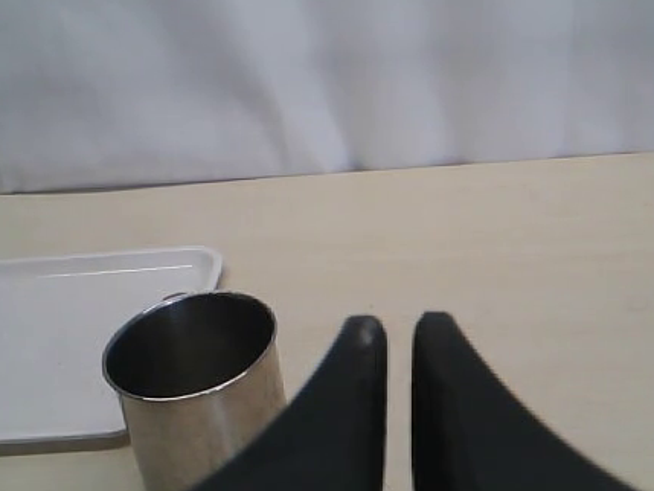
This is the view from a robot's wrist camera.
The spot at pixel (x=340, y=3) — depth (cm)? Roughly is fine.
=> The depth is 64 centimeters.
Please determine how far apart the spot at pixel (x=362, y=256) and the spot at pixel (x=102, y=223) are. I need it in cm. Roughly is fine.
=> 25 centimeters
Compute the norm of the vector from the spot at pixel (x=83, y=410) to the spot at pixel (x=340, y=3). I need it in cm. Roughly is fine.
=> I get 39 centimeters.
